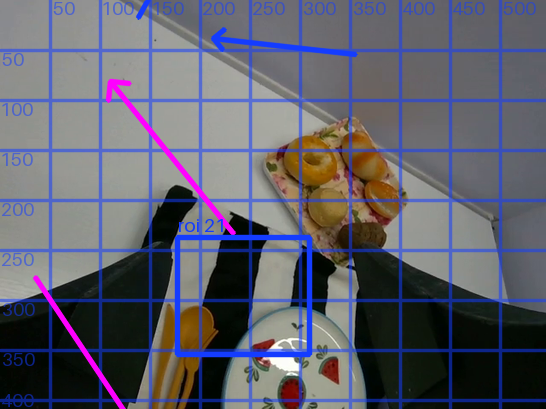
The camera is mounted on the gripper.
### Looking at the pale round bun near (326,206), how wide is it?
Just about 6.3 cm.

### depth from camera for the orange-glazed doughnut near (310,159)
About 53.9 cm.

